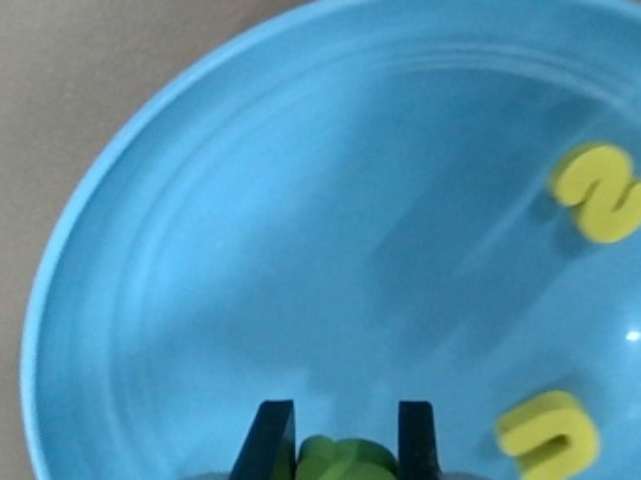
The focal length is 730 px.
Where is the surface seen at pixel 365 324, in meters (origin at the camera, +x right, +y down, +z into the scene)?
(0.012, 0.021, 0.187)

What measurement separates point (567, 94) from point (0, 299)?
146 mm

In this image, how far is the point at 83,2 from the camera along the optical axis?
0.532ft

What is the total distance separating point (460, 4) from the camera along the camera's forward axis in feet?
0.469

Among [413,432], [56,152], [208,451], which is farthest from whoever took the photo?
[208,451]

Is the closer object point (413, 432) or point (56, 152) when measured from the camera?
point (413, 432)

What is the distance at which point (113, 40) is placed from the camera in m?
0.165

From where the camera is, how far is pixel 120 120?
0.566ft

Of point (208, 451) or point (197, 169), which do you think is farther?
point (208, 451)

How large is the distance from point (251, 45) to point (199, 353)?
0.083 m

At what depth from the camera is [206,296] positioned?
0.602ft

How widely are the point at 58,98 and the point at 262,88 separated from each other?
0.161 feet

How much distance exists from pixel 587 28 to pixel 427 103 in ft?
0.130

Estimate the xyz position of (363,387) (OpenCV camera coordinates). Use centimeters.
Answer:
(1.2, 3.8, 19.3)

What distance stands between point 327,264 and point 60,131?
7.0 centimetres

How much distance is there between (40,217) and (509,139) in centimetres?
11.4

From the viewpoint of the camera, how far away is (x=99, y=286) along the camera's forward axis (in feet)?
0.573

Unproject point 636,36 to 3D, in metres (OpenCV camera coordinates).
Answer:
(0.067, -0.043, 0.144)

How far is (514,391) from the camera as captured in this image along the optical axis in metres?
0.194

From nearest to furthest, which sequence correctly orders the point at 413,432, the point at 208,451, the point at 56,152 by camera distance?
the point at 413,432 < the point at 56,152 < the point at 208,451

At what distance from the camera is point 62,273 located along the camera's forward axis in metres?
0.165

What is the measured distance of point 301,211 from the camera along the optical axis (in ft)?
0.577
